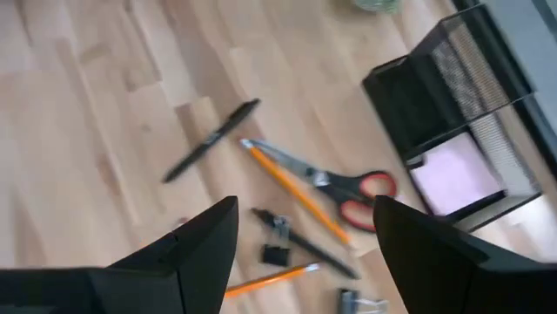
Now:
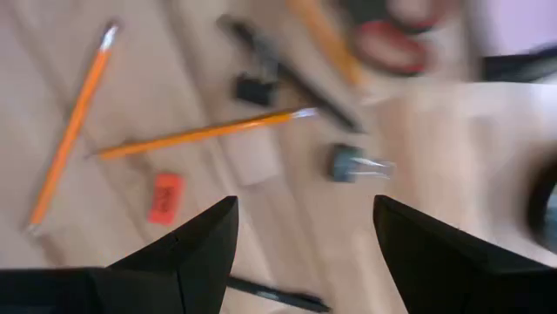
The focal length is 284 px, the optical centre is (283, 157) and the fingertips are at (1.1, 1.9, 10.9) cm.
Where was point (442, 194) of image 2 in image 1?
out of view
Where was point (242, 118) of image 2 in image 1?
[266, 275]
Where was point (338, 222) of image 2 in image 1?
out of view
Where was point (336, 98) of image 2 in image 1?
[334, 254]
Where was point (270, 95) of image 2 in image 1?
[287, 257]
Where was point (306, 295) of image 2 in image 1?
out of view
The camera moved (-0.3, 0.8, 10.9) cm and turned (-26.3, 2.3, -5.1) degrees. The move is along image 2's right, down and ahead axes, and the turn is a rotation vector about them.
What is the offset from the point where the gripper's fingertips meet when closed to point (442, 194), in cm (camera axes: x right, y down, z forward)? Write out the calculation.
In image 1: out of view, so can't triangulate
Depth: about 27.0 cm
Right of the camera: about 15.3 cm
Down from the camera: about 3.5 cm
From the fingertips = (right, down, depth) - fingertips = (15.3, 3.5, 27.0) - (1.1, 1.9, 10.9) = (14.2, 1.6, 16.1) cm
Would the fingertips close on that exact spot? no
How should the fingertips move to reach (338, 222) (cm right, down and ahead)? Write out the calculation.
In image 1: out of view, so can't triangulate
Depth: about 26.6 cm
Right of the camera = (x - centre x) * depth / focal length = (338 - 283) * 26.6 / 284 = 5.2 cm
Down from the camera = (y - centre y) * depth / focal length = (222 - 157) * 26.6 / 284 = 6.1 cm
From the fingertips = (right, down, depth) - fingertips = (5.2, 6.1, 26.6) - (1.1, 1.9, 10.9) = (4.1, 4.2, 15.7) cm
Would the fingertips close on that exact spot? no
